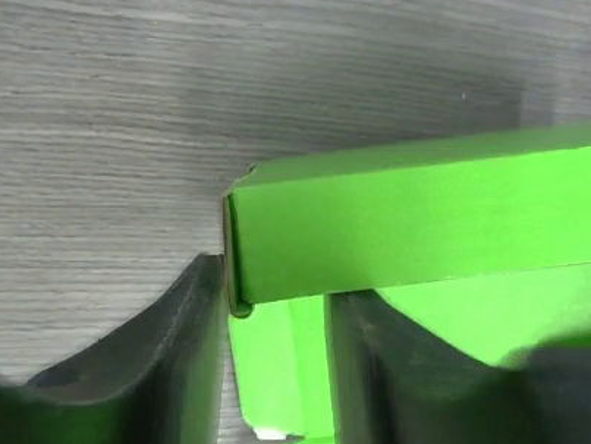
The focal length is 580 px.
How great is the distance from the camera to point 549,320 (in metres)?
0.20

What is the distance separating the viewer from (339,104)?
19.3cm

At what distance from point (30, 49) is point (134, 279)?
0.08 m

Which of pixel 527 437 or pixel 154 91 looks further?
pixel 154 91

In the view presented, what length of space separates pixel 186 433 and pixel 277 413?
130 mm

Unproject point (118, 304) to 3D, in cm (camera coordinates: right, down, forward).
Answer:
(-5.8, 2.7, 18.9)

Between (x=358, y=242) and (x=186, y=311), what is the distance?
35 mm

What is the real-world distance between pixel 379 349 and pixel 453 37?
14.9cm

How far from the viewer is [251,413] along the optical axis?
210 millimetres

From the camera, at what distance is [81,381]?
0.07 m

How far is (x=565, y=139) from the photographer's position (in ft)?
0.43

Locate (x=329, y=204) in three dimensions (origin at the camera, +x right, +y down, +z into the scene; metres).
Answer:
(0.007, -0.004, 0.113)

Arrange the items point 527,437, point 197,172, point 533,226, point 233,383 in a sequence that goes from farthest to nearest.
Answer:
point 233,383 > point 197,172 > point 533,226 > point 527,437

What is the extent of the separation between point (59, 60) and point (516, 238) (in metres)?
0.13

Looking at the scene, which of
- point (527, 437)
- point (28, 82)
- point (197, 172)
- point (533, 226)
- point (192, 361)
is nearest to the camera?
point (527, 437)

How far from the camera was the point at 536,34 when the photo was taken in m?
0.21

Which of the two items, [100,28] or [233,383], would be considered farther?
[233,383]

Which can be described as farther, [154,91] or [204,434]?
[154,91]

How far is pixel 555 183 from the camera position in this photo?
112mm

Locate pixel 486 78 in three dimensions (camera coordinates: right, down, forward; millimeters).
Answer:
(69, -53, 209)

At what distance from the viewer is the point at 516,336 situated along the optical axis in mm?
201

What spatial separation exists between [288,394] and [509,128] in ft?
0.42

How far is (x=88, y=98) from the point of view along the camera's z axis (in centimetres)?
16.7
